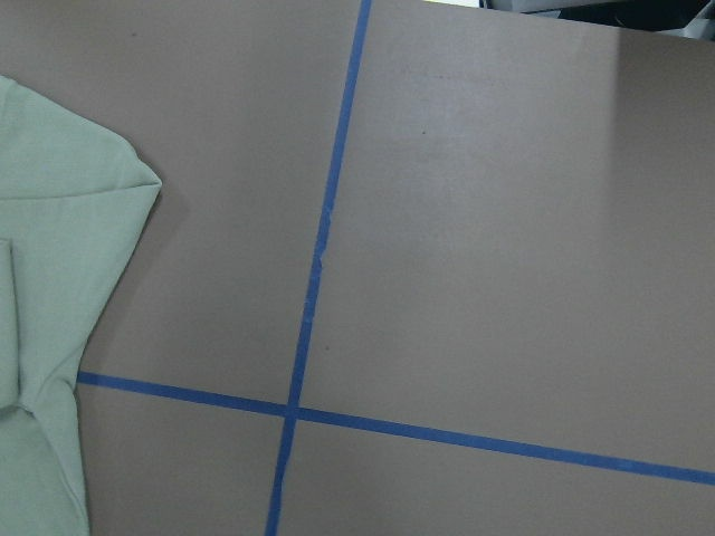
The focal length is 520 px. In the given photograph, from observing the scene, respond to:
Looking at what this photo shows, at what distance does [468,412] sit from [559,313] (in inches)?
4.60

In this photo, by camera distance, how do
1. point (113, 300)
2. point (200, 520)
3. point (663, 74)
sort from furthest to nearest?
point (663, 74), point (113, 300), point (200, 520)

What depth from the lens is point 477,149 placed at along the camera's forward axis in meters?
0.48

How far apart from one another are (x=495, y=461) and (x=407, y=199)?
0.24m

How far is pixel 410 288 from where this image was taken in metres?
0.45

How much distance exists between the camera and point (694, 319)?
44.7 cm

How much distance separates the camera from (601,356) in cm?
44.2

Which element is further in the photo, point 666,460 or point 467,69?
point 467,69

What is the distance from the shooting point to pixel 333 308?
450mm

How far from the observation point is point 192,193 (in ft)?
1.54

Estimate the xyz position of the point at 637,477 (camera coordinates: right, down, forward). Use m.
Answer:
(0.229, 0.174, 0.424)

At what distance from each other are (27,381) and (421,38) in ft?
1.53

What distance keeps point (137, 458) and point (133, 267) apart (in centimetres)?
16.2

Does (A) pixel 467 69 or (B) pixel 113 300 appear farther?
(A) pixel 467 69

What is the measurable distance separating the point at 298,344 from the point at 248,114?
0.719ft

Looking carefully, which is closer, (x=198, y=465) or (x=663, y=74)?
(x=198, y=465)

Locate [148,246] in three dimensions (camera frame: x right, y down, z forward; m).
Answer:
(-0.188, -0.018, 0.461)

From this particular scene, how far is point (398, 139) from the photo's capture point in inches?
18.82

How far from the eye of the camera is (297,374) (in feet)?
1.44

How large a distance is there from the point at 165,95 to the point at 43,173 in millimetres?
132

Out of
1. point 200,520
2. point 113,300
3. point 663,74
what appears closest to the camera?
point 200,520

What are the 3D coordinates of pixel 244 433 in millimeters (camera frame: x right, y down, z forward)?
(-96, 140, 431)

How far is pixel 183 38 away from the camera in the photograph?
19.58 inches
